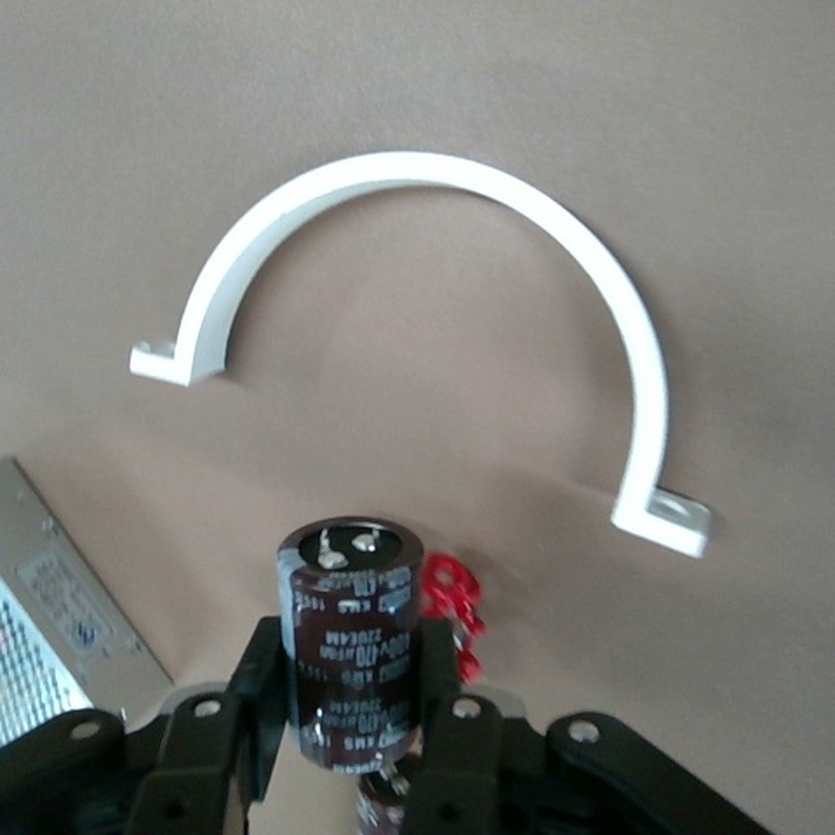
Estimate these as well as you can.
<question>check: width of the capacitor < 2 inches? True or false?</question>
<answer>True</answer>
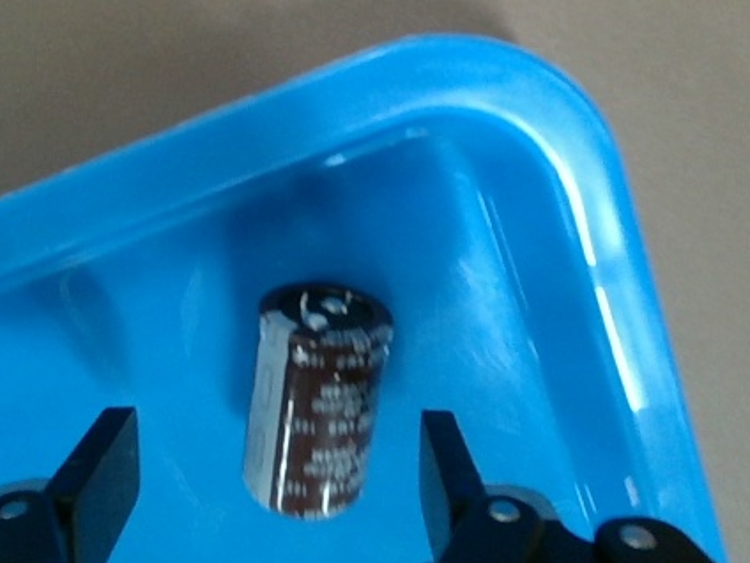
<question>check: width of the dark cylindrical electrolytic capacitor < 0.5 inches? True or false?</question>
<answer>False</answer>
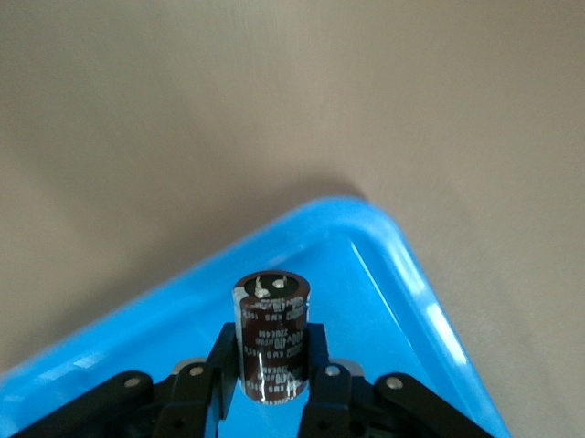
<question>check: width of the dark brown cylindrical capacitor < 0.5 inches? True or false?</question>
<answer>False</answer>
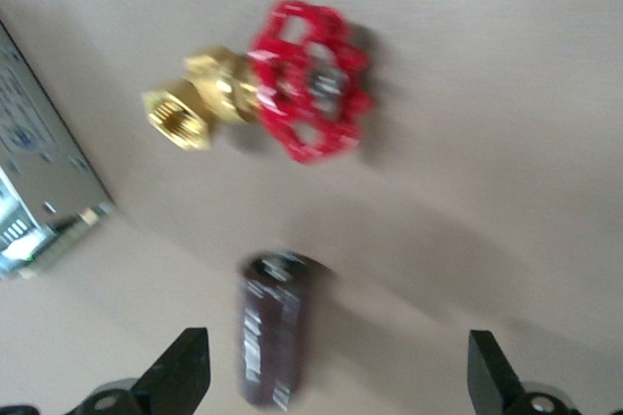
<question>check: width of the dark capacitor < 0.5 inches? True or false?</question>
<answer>False</answer>
